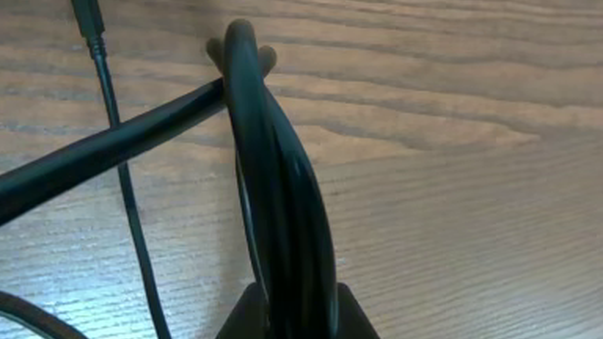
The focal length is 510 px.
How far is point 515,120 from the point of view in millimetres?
332

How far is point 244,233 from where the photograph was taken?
0.819ft

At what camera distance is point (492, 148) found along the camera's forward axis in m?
0.324

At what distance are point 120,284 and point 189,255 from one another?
0.105 ft

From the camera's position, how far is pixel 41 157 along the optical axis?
203 mm

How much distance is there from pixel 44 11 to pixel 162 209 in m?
0.096

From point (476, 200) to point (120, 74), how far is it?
22.2cm

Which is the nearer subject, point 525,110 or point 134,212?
point 134,212

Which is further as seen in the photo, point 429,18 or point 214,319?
point 429,18

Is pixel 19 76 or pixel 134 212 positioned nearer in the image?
pixel 19 76

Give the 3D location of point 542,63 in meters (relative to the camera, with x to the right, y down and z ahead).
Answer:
(0.162, -0.072, 0.339)

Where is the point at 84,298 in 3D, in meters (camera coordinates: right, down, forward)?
(-0.092, 0.054, 0.218)

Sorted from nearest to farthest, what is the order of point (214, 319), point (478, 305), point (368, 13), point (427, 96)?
point (214, 319), point (368, 13), point (427, 96), point (478, 305)

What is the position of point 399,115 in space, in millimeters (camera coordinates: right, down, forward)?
(55, -31, 287)

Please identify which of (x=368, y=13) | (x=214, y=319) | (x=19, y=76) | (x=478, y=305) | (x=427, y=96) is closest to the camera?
(x=19, y=76)

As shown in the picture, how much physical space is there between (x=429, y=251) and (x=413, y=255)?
12 millimetres

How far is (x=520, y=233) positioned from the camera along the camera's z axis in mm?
343

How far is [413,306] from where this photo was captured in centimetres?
30.4

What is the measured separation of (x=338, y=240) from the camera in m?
0.275

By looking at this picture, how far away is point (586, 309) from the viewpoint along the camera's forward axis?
38.4 cm

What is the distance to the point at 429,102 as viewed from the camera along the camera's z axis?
29.6 cm

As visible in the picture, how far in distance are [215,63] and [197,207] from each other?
0.221 ft

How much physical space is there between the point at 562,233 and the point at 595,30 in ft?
0.488
